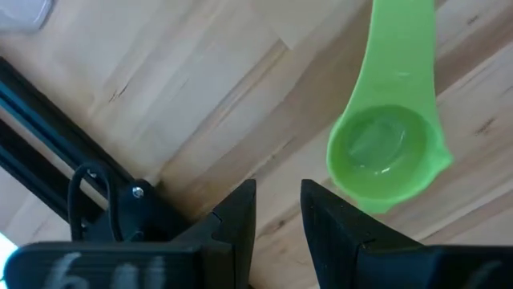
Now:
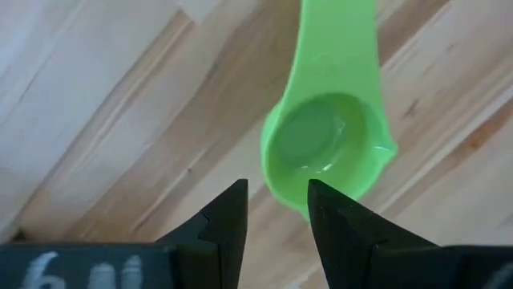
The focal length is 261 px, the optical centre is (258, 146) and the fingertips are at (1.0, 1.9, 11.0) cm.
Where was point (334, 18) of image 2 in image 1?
[395, 45]
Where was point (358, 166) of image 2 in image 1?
[414, 171]
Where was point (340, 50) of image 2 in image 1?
[399, 71]
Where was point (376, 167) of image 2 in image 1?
[429, 173]
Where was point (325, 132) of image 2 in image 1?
[388, 138]
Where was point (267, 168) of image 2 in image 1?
[330, 164]
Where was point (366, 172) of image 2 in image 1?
[419, 178]
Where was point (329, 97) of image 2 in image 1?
[389, 108]
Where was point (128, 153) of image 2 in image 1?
[234, 136]
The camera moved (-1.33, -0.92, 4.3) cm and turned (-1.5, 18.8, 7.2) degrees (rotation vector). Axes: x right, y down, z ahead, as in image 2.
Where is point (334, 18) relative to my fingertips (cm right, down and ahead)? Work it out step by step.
Same point in image 1: (395, 45)
Lens distortion: small
With the camera's turn undone = (395, 45) rotated by (1.5, -18.8, -7.2) degrees = (287, 37)
Parallax in x = 287 - 334 = -47 px
Pixels from centre = 287 - 258 = 29 px
Depth = (focal length · move right - pixels from centre · move ahead) / parallax = (261 · (-1.33) - 29 · 4.3) / (-47) = (-347.13 - 124.7) / (-47) = -471.83 / (-47) = 10.0 cm
Right of the camera = (x - centre x) · depth / focal length = (334 - 258) · 10.0 / 261 = 2.9 cm
Down from the camera = (y - centre y) · depth / focal length = (18 - 146) · 10.0 / 261 = -4.9 cm
Offset = (right, down, depth) - fingertips = (2.9, -4.9, 10.0) - (1.0, 1.9, 11.0) = (1.9, -6.8, -1.0) cm
Between the fingers? no
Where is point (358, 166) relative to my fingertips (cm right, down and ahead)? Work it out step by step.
Same point in image 1: (414, 171)
Lens distortion: small
With the camera's turn undone = (414, 171) rotated by (1.5, -18.8, -7.2) degrees = (315, 149)
Parallax in x = 315 - 358 = -43 px
Pixels from centre = 315 - 258 = 57 px
Depth = (focal length · move right - pixels from centre · move ahead) / parallax = (261 · (-1.33) - 57 · 4.3) / (-43) = (-347.13 - 245.1) / (-43) = -592.23 / (-43) = 13.8 cm
Right of the camera = (x - centre x) · depth / focal length = (358 - 258) · 13.8 / 261 = 5.3 cm
Down from the camera = (y - centre y) · depth / focal length = (166 - 146) · 13.8 / 261 = 1.1 cm
Offset = (right, down, depth) - fingertips = (5.3, 1.1, 13.8) - (1.0, 1.9, 11.0) = (4.3, -0.8, 2.8) cm
Between the fingers? no
